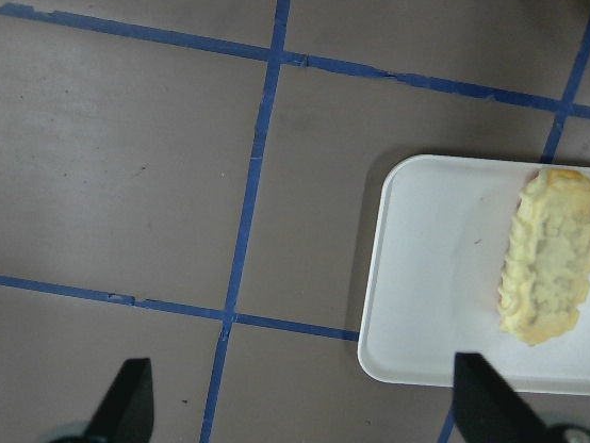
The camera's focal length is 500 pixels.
(1) Find the gripper displacement, left-right and up-down in the camera view, that aligns it with the plate @ (446, 208). Roughly is fine.
Solution: 0.14 meters to the right, 0.01 meters up
(2) Give me the side offset to the bread, measured from the fingertips. Roughly is fine.
Solution: 0.22 meters to the right
